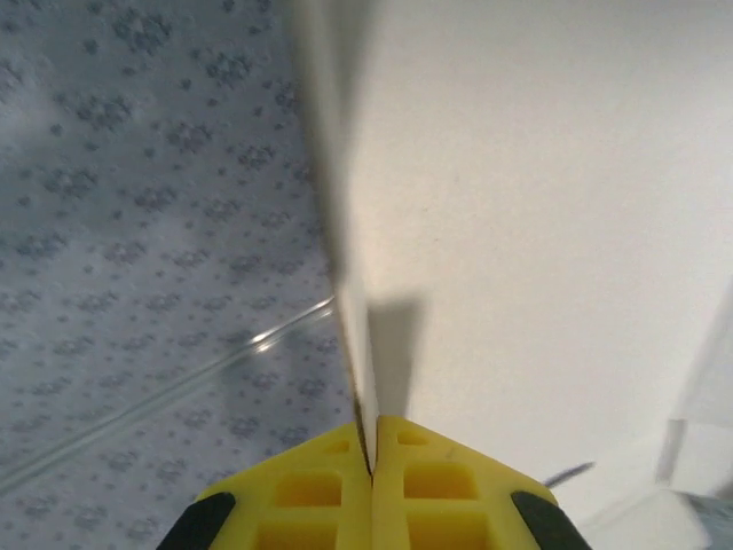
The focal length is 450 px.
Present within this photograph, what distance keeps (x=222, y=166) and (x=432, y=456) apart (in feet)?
1.746

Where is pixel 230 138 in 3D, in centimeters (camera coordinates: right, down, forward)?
(-16.2, -16.2, 52.5)

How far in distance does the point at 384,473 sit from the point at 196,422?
0.789 meters

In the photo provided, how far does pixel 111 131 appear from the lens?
1.471ft

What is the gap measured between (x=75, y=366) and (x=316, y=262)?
0.393 metres

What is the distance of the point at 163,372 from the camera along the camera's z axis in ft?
2.497

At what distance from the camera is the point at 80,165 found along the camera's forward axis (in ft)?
1.496

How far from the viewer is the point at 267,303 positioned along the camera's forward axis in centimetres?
78.3

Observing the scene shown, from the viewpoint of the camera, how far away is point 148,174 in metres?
0.502

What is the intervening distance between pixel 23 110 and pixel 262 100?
0.227m

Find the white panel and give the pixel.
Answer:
(550, 228)

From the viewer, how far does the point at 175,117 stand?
18.65 inches

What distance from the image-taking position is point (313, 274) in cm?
79.7

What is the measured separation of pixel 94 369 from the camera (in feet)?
2.191

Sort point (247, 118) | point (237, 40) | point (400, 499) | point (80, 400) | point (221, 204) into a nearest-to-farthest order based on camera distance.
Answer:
point (400, 499) → point (237, 40) → point (247, 118) → point (221, 204) → point (80, 400)

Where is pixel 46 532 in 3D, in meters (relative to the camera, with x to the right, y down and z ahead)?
(-0.493, 0.394, 0.680)

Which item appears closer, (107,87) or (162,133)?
(107,87)

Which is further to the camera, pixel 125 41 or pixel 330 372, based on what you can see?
pixel 330 372
